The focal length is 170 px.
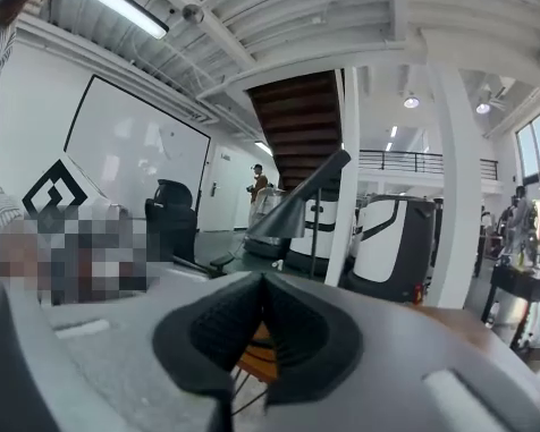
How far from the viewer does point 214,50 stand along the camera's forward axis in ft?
4.82

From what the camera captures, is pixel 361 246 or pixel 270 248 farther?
pixel 270 248

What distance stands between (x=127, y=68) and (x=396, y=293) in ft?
13.40

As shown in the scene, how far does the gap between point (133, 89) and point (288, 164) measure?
3049 mm

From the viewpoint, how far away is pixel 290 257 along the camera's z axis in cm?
229.1

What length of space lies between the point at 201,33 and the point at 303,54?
3.985 feet

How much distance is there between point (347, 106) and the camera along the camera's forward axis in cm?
135.1

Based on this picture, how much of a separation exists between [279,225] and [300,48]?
6.880 ft

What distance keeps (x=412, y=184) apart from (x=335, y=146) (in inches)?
204.42

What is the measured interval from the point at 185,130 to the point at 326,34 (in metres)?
1.76

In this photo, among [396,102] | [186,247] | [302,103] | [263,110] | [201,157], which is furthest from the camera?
[396,102]

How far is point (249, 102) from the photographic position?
231.2cm

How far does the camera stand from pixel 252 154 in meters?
4.62

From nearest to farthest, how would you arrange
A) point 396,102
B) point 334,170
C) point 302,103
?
point 334,170 < point 302,103 < point 396,102

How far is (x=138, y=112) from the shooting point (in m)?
0.92

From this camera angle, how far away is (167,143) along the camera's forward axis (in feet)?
3.97

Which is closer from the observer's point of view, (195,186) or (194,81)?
(195,186)

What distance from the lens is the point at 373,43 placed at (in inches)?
37.27

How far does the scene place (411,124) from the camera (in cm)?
449.3

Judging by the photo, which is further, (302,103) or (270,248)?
(270,248)

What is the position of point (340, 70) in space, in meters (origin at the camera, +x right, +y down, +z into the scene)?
(0.965, -1.866, 1.670)

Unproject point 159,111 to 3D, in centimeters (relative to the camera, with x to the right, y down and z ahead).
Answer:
(-89.5, -81.1, 105.9)

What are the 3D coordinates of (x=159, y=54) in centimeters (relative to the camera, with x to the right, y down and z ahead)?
(-153.0, -214.3, 144.4)
